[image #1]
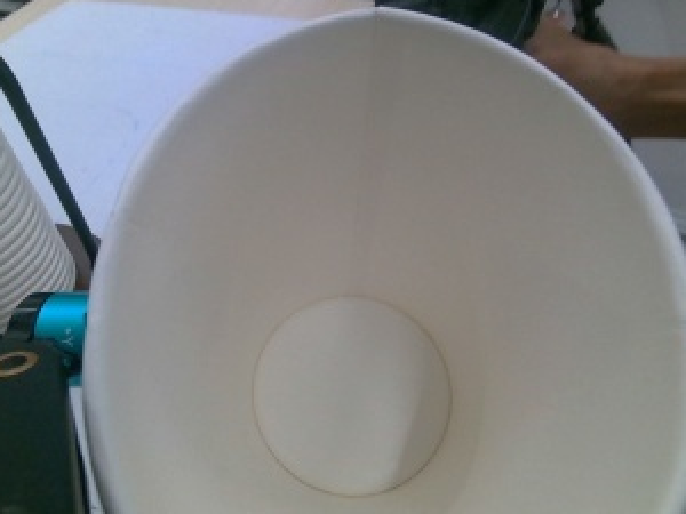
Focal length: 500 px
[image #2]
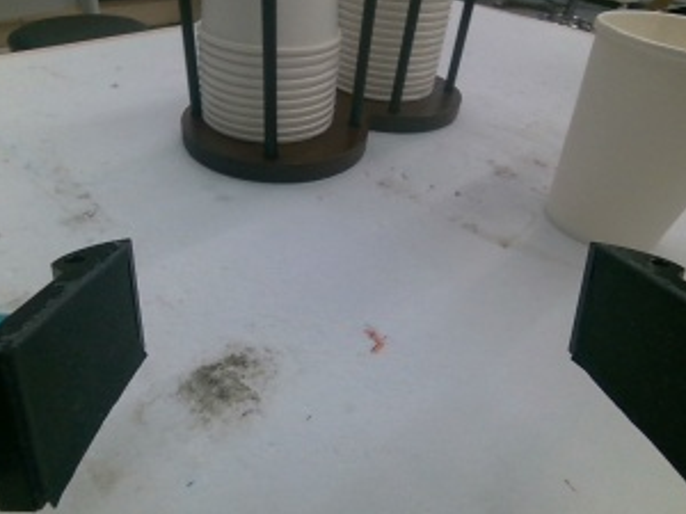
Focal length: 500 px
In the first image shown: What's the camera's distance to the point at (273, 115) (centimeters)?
9.1
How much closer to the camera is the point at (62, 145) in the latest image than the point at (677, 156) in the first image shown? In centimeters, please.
112.6
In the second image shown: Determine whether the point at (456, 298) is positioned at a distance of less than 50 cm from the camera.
yes
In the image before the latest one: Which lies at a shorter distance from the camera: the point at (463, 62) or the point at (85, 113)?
point at (463, 62)
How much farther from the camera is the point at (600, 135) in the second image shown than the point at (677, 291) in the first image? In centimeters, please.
14.5
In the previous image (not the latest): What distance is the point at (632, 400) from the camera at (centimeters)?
7.6
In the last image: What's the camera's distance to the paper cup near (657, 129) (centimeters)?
20.2
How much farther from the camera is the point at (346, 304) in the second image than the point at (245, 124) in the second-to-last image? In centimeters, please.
10.3
